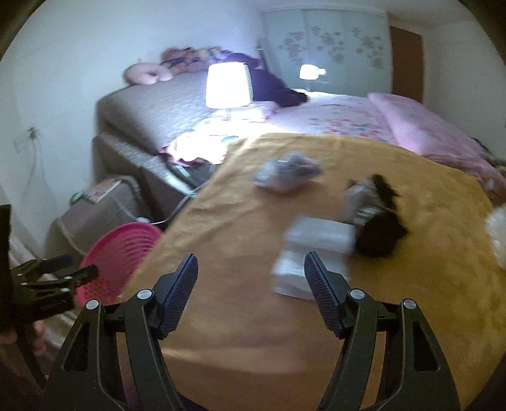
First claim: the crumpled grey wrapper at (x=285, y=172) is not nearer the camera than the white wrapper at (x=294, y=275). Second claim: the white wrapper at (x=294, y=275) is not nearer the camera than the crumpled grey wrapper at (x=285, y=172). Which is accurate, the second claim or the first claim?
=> the first claim
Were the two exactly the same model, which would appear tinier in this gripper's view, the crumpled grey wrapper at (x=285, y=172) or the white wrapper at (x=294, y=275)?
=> the crumpled grey wrapper
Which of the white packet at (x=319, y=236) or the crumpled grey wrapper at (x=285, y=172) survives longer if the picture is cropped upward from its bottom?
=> the crumpled grey wrapper
